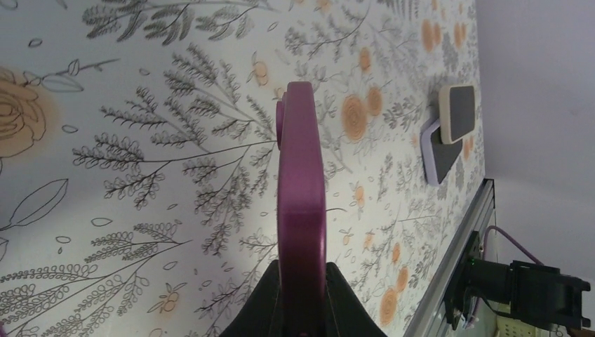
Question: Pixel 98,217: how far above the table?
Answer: 0.0 centimetres

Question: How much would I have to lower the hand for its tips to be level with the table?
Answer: 7.6 centimetres

